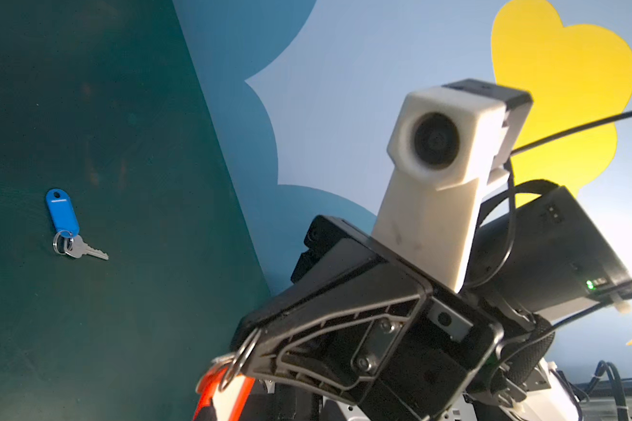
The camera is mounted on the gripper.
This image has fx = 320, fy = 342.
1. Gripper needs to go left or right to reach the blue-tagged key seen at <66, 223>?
left
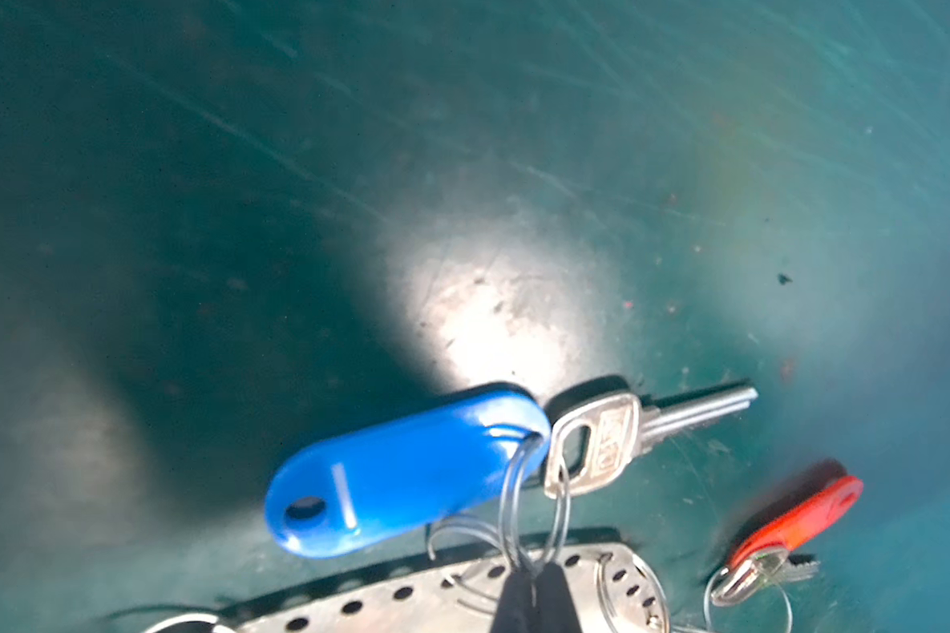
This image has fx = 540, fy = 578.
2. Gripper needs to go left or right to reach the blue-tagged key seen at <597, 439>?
right
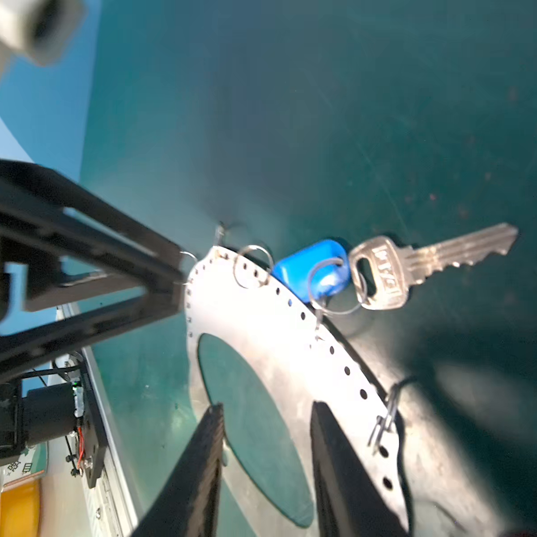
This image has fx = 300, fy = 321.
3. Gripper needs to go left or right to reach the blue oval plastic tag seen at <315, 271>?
right
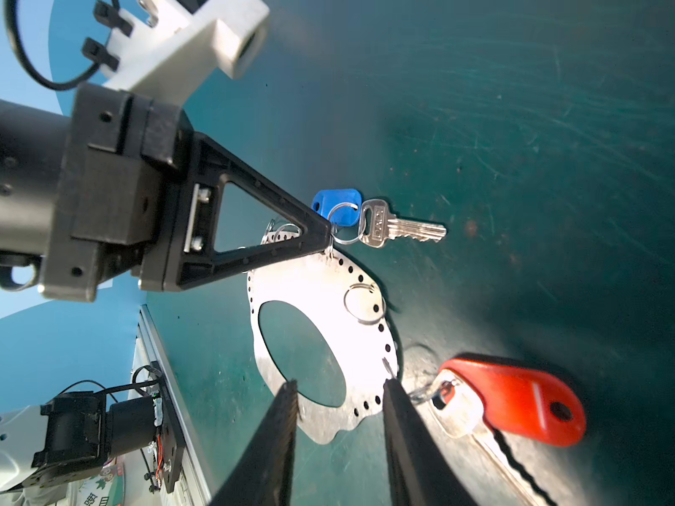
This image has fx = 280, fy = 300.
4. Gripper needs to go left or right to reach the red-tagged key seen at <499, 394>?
right
